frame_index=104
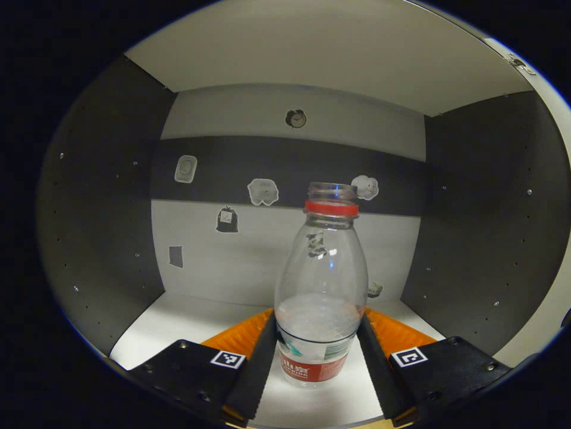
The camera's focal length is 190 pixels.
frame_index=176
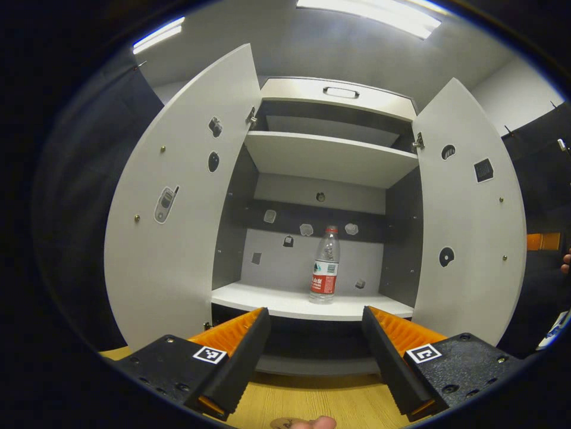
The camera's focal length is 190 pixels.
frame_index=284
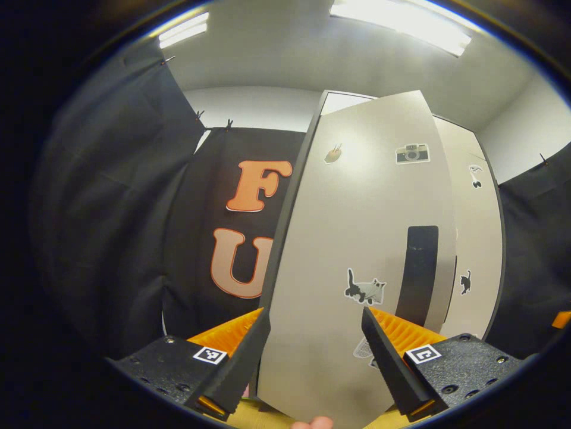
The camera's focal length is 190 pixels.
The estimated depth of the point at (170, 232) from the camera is 749 millimeters.
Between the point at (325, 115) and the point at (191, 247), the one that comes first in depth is the point at (325, 115).
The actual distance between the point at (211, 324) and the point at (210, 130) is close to 1241 millimeters.
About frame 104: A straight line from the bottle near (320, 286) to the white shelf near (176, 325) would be 281 millimeters long.
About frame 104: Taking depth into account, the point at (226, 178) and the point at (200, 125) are 113 millimeters apart.
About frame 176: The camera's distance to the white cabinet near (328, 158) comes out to 491 millimeters.
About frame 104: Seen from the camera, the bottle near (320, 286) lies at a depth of 91 millimeters.
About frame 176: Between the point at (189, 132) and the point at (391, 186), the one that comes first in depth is the point at (189, 132).
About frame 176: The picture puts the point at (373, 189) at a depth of 639 millimeters.
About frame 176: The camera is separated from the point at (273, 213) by 651 millimeters.
